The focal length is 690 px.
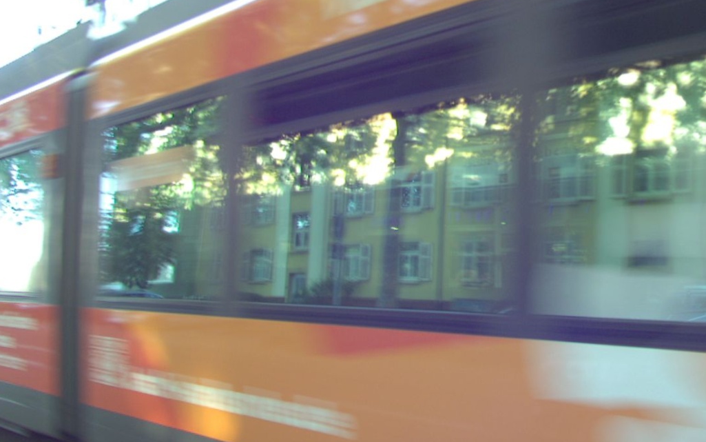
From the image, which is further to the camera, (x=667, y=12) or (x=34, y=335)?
(x=34, y=335)

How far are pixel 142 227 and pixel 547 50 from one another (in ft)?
10.1

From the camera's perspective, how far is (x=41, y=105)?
214 inches

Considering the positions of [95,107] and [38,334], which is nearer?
[95,107]

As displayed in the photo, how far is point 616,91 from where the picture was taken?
7.53ft

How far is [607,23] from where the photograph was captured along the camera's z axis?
2.33 m

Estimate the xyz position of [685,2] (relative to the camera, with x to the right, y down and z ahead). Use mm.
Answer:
(1078, -684, 2228)

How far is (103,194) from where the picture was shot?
4661mm

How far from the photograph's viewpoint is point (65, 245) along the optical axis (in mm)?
5034

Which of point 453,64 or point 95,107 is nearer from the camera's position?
point 453,64

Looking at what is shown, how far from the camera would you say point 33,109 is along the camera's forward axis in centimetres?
562

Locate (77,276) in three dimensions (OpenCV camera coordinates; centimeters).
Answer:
(-195, 39, 494)

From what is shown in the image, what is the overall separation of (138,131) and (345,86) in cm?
214

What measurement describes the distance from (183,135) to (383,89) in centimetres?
157

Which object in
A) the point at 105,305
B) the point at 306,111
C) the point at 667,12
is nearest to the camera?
the point at 667,12

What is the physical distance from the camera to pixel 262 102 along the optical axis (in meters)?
3.52

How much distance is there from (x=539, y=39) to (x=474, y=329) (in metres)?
3.50

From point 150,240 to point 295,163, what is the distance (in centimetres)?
140

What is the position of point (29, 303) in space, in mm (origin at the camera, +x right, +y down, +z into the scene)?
(-2515, 631, 5430)

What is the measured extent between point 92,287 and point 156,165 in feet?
3.69

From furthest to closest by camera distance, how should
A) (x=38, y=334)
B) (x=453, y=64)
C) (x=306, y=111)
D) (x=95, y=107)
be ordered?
(x=38, y=334) → (x=95, y=107) → (x=306, y=111) → (x=453, y=64)

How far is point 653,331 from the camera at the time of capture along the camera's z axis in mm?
4600

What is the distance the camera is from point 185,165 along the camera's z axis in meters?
4.06
